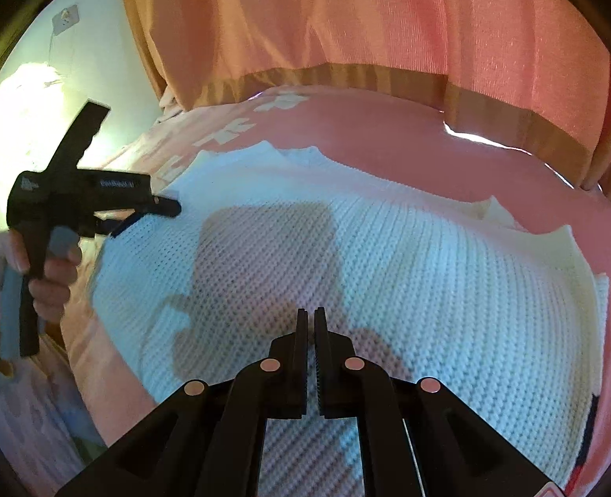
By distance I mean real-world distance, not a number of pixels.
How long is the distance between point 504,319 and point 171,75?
704 mm

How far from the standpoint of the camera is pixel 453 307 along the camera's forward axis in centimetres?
11.2

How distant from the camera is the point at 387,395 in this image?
6.0cm

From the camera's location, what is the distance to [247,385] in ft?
0.214

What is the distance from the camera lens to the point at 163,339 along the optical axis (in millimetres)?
131

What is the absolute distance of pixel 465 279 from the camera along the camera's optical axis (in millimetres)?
119

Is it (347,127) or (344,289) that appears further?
(347,127)

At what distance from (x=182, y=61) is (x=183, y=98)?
0.105m

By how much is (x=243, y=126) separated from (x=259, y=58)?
177mm

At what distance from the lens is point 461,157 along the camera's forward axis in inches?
10.15

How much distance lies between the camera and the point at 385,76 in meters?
0.338

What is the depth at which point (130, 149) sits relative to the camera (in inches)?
20.71

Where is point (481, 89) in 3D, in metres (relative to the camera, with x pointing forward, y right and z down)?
(0.219, 0.242, -0.224)

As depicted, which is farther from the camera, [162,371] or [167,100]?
[167,100]

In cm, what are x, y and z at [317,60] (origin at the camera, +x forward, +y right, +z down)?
(37.3, 2.3, -36.6)

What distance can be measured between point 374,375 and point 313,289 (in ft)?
0.227

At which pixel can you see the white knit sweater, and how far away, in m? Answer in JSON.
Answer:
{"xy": [347, 259], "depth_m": 0.141}

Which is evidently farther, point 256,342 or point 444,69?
point 444,69
